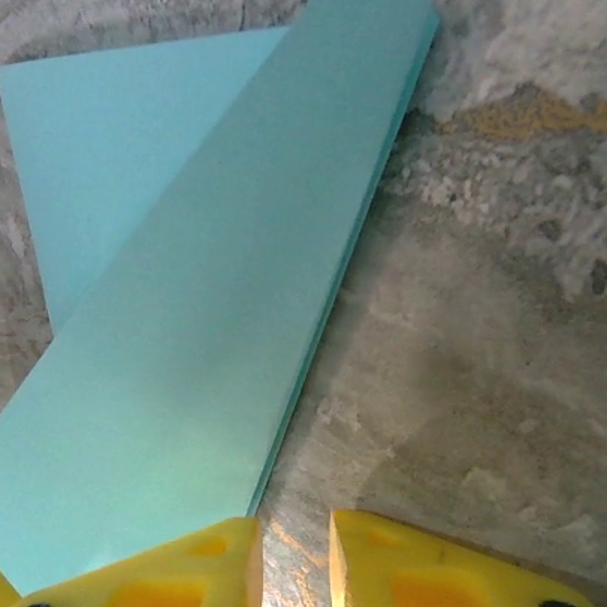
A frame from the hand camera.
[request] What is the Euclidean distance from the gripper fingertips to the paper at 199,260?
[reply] I'd put it at 4.7cm.
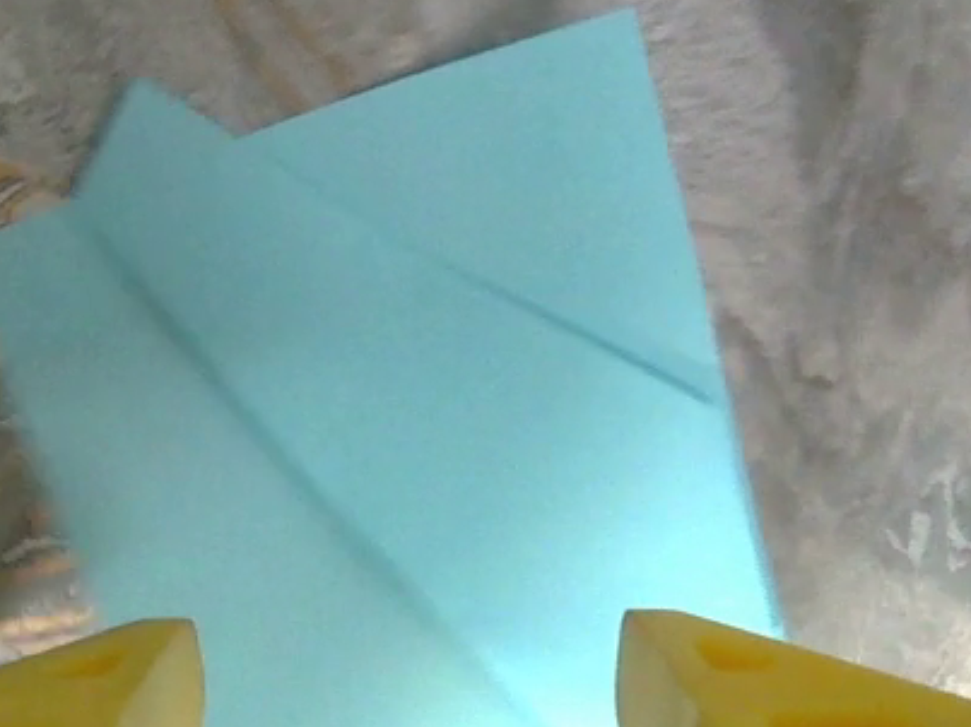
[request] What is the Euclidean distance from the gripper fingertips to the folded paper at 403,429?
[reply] I'd put it at 4.5cm.
